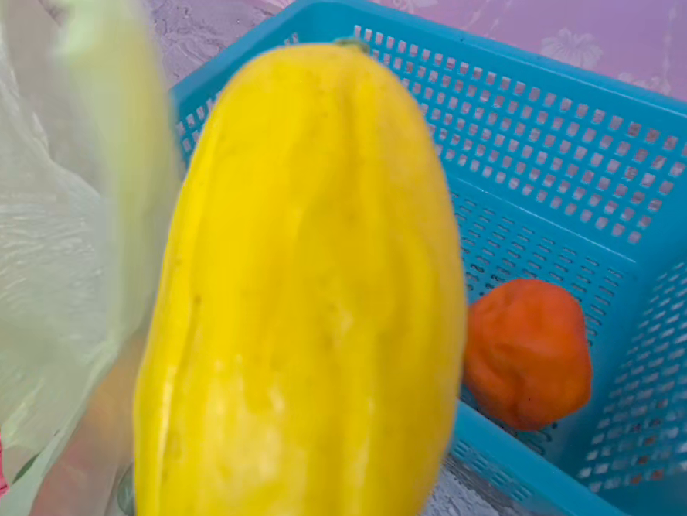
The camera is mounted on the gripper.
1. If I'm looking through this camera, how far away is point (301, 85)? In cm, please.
Depth: 8 cm.
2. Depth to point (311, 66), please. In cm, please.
8 cm or so.
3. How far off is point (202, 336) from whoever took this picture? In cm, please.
That's 6 cm.
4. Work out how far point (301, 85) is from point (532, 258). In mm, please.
About 370 mm apart.
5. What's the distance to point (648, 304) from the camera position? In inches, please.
15 in, roughly.
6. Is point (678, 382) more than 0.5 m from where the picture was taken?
No
